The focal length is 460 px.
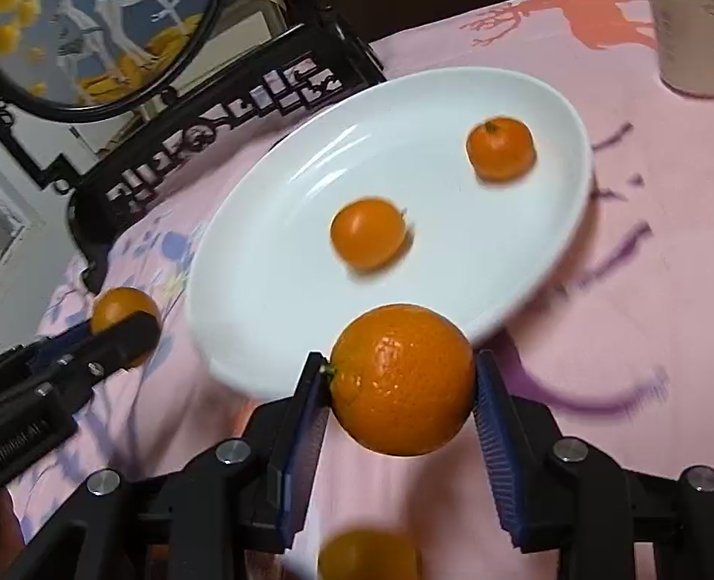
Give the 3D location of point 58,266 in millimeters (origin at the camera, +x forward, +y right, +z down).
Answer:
(1179, -918, -50)

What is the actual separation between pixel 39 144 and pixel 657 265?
1.507m

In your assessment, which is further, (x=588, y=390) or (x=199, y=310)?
(x=199, y=310)

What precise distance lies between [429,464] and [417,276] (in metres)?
0.100

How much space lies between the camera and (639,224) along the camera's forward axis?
18.8 centimetres

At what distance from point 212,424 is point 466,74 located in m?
0.284

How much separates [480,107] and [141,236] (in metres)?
0.373

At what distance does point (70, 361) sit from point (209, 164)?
15.22 inches

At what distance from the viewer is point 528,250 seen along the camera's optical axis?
0.203 m

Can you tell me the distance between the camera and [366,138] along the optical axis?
0.336 m

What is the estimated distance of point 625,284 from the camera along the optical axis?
0.177 m

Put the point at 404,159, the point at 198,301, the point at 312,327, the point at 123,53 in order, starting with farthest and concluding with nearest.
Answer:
the point at 123,53, the point at 404,159, the point at 198,301, the point at 312,327

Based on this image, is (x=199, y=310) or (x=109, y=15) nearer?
(x=199, y=310)

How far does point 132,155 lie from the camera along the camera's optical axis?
0.438 metres

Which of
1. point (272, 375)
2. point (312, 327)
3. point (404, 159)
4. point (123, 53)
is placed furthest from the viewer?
point (123, 53)

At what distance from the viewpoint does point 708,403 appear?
13.0 centimetres

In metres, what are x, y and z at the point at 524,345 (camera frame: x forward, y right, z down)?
(0.188, 0.072, 0.025)

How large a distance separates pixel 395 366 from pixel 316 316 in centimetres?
15.1

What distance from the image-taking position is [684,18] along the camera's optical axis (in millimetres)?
178

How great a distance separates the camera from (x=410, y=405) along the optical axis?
0.106 meters

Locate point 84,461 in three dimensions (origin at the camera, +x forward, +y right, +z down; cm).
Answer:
(29.0, -21.3, 13.5)

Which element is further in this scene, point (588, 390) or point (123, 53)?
point (123, 53)

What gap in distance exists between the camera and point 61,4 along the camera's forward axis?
0.306 meters
